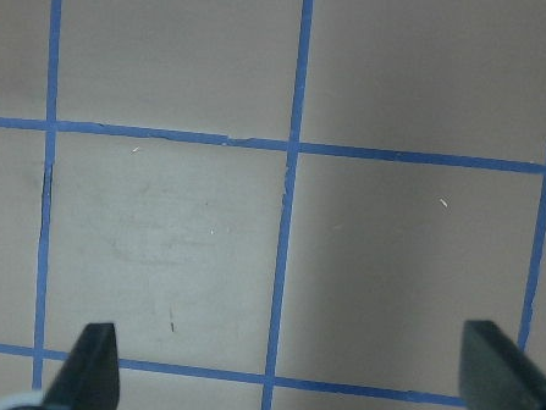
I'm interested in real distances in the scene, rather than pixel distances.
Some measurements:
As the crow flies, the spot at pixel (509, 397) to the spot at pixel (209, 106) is 0.463 meters.
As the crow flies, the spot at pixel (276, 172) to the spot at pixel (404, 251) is 0.146 meters.
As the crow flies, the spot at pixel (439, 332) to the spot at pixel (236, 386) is 0.209 meters.
